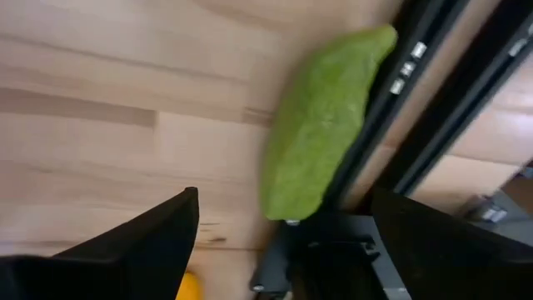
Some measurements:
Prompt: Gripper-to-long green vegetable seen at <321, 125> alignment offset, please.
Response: right 0.7 in / up 0.8 in

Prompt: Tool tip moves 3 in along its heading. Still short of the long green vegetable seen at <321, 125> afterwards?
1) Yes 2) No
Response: 2)

